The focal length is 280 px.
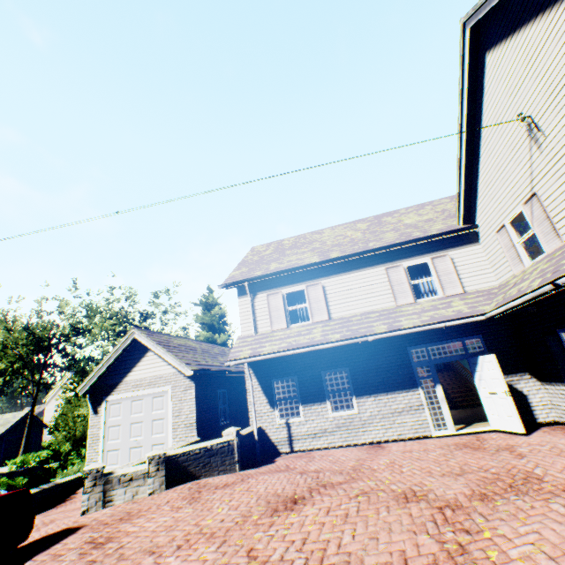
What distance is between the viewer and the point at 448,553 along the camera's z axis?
3.25m

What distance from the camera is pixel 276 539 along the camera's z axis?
13.1 ft

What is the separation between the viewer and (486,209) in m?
9.90

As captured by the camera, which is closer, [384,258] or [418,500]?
[418,500]

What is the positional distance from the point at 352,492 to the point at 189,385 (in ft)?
27.7

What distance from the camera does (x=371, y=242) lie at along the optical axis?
40.9 feet

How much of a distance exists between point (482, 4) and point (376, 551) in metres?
11.8

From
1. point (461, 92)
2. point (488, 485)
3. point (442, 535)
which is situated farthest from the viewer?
point (461, 92)

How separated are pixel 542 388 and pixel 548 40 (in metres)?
9.53

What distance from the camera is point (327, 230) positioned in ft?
57.6

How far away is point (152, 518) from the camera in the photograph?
5.49 m

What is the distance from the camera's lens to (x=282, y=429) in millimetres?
10586

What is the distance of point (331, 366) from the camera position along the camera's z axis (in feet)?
35.6

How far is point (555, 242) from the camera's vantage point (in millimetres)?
7223

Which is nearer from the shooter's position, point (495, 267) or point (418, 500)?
point (418, 500)

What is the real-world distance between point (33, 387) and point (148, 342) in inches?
1097

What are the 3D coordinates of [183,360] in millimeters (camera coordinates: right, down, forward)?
(-4216, 3317, 11992)

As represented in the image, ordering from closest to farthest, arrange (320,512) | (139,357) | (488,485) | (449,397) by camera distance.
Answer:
1. (320,512)
2. (488,485)
3. (139,357)
4. (449,397)

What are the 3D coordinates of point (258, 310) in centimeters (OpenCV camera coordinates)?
(-106, 121, 1228)

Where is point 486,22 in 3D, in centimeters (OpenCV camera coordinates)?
(571, -726, 789)

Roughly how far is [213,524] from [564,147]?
1052 cm

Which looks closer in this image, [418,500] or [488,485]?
[418,500]

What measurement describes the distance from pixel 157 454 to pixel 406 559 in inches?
249
